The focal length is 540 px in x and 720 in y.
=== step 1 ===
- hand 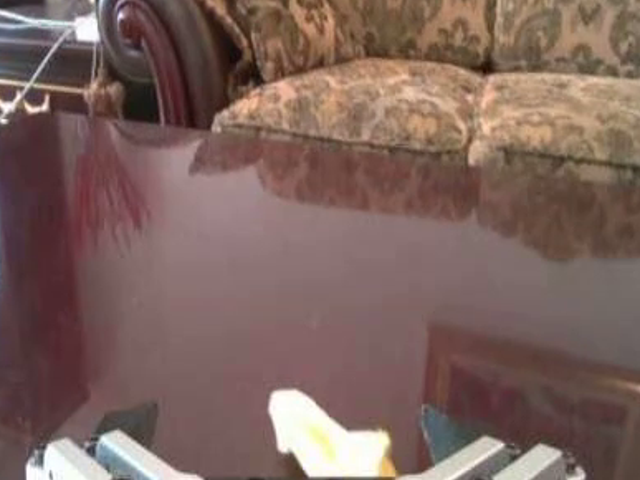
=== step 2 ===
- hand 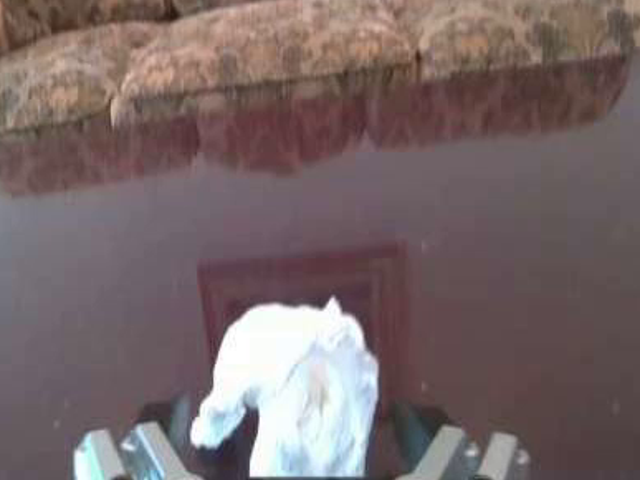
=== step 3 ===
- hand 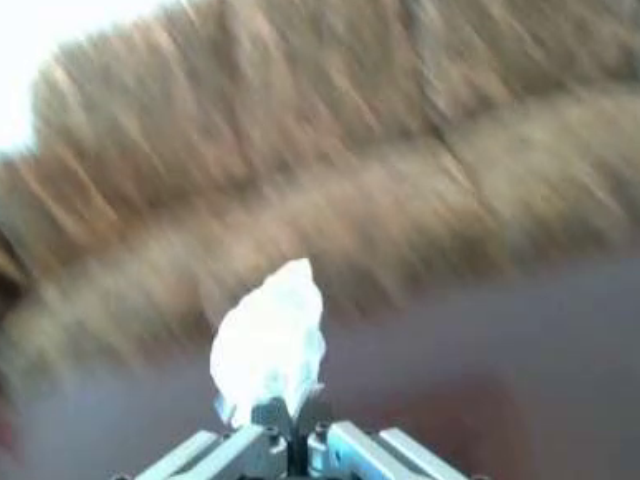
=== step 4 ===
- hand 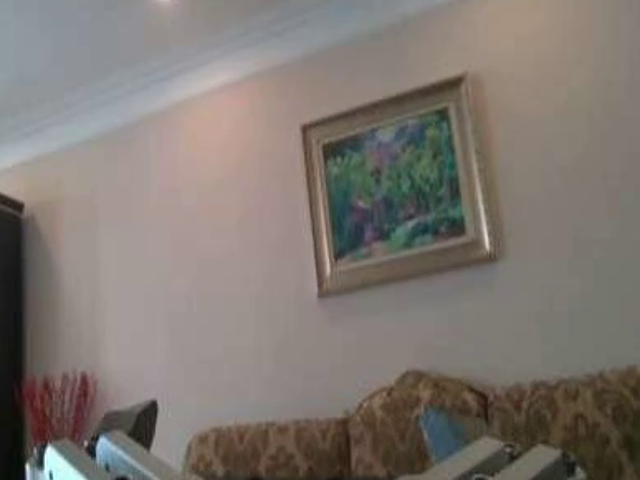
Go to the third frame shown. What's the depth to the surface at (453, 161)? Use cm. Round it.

It's roughly 132 cm from the lens.

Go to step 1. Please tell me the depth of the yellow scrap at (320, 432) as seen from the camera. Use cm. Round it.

Somewhere near 27 cm.

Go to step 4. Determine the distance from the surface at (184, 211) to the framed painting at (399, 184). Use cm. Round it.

Looks like 114 cm.

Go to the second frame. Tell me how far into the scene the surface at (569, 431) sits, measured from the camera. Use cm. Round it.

Estimated at 23 cm.

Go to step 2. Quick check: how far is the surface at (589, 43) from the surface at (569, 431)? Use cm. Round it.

Just about 86 cm.

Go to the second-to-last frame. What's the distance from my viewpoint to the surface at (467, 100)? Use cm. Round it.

The surface at (467, 100) sits about 154 cm away.

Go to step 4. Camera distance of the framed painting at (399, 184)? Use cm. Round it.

Its depth is about 257 cm.

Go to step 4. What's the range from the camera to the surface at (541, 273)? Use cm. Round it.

The depth is 237 cm.

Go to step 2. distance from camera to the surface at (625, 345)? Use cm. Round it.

That's 27 cm.

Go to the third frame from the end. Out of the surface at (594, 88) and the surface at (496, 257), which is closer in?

The surface at (496, 257), by the look of it.

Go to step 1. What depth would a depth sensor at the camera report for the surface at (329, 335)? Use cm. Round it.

35 cm or so.

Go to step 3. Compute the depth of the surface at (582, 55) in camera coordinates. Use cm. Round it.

It's 149 cm away.

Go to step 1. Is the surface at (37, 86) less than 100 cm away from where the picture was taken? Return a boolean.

false

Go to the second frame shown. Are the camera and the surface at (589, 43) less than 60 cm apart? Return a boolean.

false

